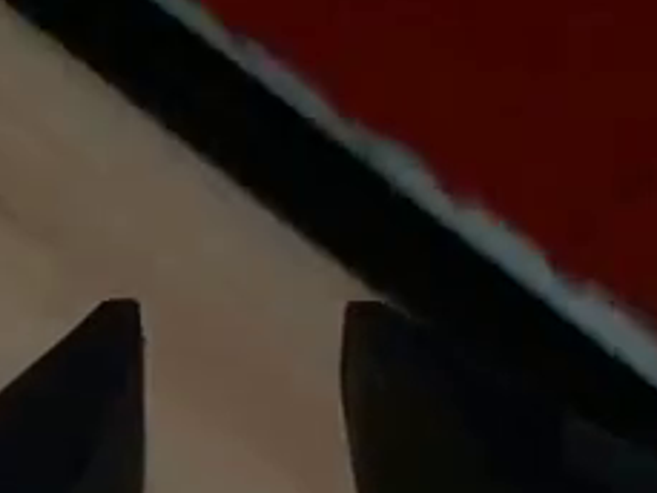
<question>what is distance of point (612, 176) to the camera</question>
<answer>Approximately 225 mm</answer>
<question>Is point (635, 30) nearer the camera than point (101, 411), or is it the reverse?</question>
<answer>Point (101, 411)</answer>
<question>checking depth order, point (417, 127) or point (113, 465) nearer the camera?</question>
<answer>Point (113, 465)</answer>
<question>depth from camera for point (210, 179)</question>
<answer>Approximately 253 mm</answer>
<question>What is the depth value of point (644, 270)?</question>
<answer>Approximately 233 mm</answer>
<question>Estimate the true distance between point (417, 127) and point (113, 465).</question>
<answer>Approximately 165 mm</answer>
